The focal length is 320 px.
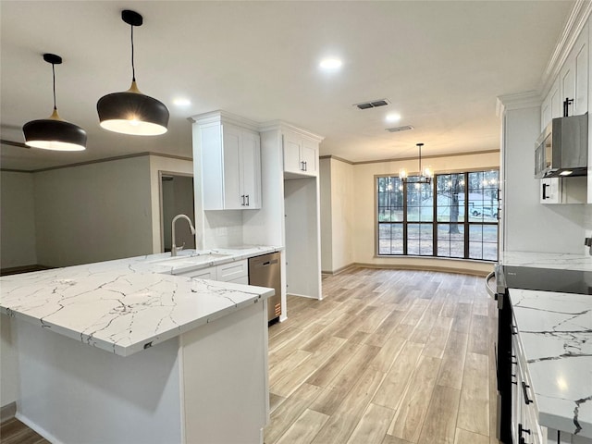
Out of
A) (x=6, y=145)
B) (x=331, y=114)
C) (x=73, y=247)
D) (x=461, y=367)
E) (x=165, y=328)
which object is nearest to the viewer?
(x=165, y=328)

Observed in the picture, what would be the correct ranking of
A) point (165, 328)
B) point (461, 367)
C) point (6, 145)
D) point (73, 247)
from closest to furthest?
point (165, 328) < point (461, 367) < point (6, 145) < point (73, 247)

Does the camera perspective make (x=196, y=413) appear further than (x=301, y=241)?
No

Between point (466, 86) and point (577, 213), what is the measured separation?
1601 millimetres

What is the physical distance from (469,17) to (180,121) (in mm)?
3266

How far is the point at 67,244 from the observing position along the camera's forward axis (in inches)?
305

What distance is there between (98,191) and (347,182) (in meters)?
5.55

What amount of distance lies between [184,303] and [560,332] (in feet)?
5.32

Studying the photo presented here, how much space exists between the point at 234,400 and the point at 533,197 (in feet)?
10.9

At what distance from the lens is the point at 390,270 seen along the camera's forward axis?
712 cm

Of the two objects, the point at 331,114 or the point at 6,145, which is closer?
the point at 331,114

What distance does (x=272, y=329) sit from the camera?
12.6 ft

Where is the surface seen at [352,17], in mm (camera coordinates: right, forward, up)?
(334, 1864, 1203)

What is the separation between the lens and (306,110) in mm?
3602

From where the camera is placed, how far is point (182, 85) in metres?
2.83

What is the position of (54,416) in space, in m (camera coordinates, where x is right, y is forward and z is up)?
(-1.48, 1.94, -1.19)

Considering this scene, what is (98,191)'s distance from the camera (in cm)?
698

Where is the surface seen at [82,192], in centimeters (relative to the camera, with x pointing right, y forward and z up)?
(-490, 730, 67)

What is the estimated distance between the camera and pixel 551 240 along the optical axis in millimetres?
3129

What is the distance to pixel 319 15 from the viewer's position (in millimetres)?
1842

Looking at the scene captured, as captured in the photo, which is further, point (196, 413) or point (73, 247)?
point (73, 247)

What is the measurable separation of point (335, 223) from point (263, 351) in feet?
16.6

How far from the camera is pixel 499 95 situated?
3199 mm
